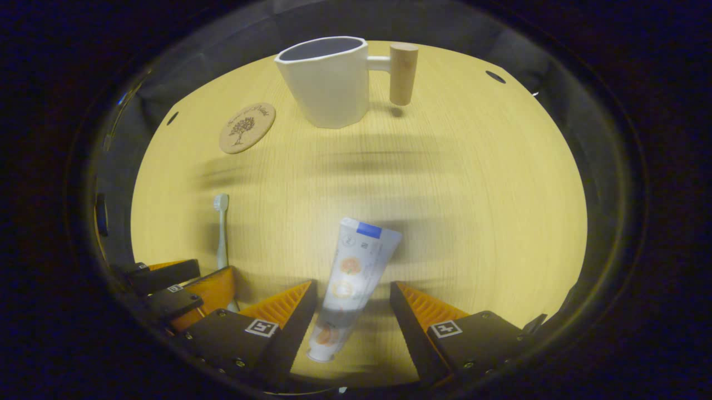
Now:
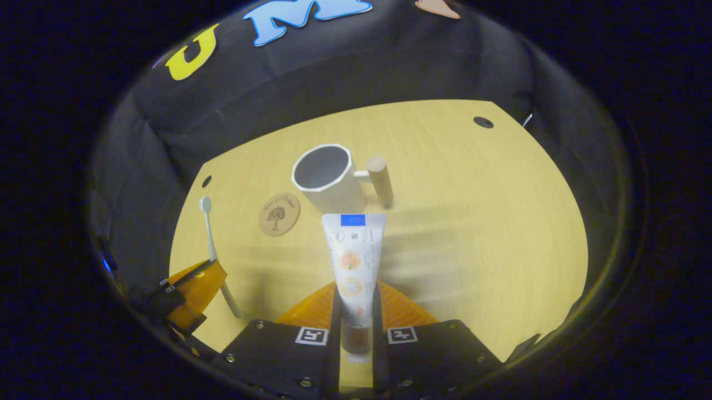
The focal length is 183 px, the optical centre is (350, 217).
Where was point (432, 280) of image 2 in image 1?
[460, 214]
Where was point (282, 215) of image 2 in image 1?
[250, 125]
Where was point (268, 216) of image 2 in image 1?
[232, 130]
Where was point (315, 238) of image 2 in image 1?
[292, 148]
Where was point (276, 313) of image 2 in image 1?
[231, 264]
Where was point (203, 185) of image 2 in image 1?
[168, 123]
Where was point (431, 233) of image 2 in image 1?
[455, 154]
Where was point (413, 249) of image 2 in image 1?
[434, 169]
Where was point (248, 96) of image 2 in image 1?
[237, 32]
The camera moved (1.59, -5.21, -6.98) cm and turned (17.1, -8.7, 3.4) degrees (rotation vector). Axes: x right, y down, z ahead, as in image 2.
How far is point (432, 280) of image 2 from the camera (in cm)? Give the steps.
Match in image 1: (460, 214)
Lens distortion: too large to triangulate
Estimated depth: about 18.0 cm
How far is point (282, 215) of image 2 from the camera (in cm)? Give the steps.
Match in image 1: (250, 125)
Lens distortion: too large to triangulate
Estimated depth: about 26.8 cm
